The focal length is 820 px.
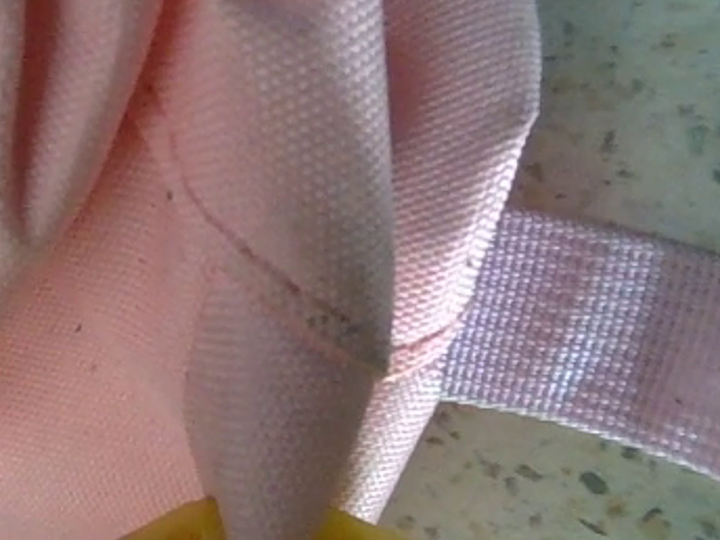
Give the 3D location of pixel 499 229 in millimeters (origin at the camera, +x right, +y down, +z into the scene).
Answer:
(17, -5, 106)

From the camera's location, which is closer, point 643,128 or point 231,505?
point 231,505

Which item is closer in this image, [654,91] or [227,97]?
[227,97]

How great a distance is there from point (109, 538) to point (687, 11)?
10.2 cm

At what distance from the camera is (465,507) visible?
11.8 centimetres

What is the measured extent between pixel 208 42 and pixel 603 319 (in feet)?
0.190

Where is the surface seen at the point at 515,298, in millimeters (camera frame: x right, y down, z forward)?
(19, 3, 106)

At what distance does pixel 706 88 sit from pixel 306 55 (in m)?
0.049

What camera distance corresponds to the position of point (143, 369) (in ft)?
0.335

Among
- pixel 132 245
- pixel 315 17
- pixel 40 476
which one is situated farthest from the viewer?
pixel 40 476

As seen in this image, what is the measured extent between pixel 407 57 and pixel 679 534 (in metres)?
0.066

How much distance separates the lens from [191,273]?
0.286 ft

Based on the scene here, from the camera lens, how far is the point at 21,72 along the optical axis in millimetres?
82

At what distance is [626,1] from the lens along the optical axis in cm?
10.0

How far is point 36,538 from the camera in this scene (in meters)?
0.122

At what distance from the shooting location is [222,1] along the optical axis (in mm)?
77

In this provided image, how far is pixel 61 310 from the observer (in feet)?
0.343

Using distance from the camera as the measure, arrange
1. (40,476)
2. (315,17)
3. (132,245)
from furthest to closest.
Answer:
(40,476), (132,245), (315,17)

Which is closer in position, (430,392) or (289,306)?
(289,306)

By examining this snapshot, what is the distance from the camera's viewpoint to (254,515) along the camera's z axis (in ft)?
0.252

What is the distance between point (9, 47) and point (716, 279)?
8.2 cm

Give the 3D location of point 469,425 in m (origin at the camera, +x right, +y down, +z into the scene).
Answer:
(0.015, 0.021, 0.116)

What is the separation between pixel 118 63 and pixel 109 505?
0.065 meters
